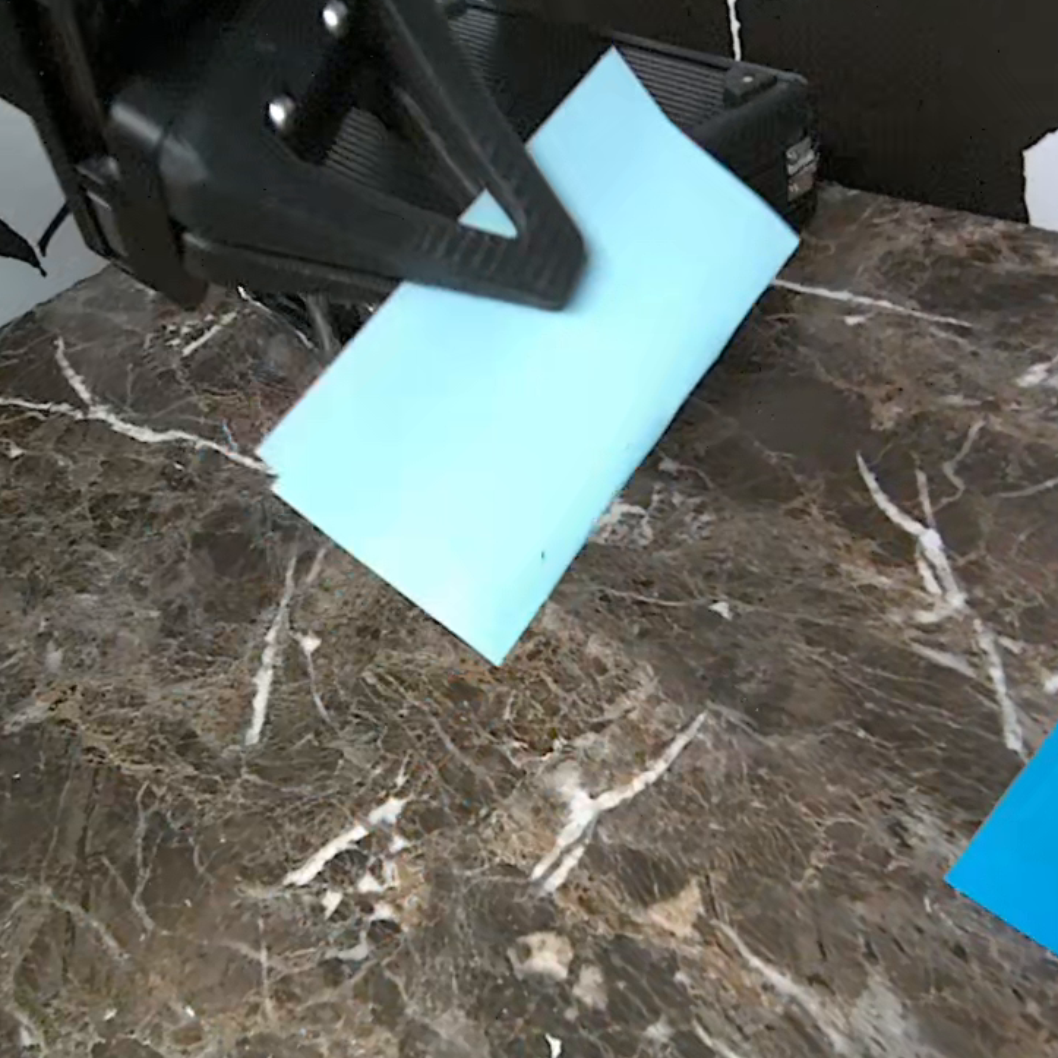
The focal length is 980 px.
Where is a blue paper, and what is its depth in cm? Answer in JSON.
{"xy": [457, 451], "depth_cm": 19.4}
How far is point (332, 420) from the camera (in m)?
0.192
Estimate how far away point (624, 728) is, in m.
0.296
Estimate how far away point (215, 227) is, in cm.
17.7
